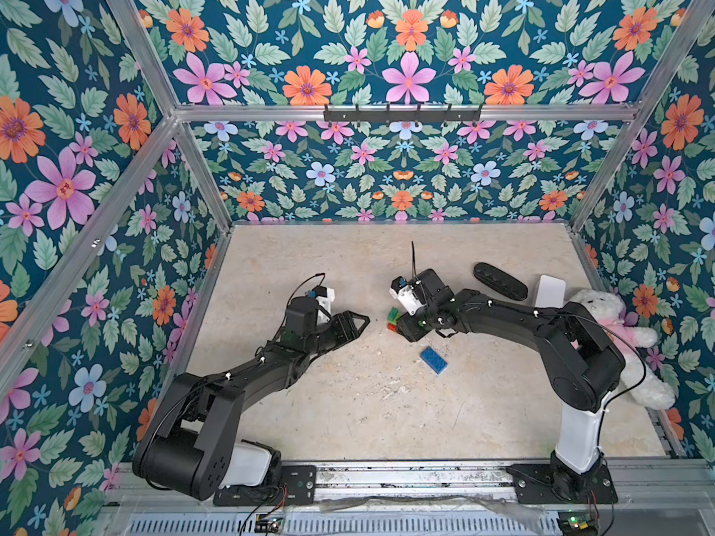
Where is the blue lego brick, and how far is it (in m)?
(436, 362), 0.904 m
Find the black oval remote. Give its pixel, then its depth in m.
(488, 274), 1.058 m
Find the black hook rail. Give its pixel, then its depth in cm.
(445, 115), 93.2 cm
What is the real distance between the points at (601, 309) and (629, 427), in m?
0.27
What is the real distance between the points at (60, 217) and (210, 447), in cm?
51.7
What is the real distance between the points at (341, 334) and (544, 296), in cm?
55.5
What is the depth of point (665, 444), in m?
0.82
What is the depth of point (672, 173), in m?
0.86
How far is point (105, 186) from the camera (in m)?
0.75
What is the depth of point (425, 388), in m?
0.88
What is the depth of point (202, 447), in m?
0.43
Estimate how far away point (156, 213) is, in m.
0.92
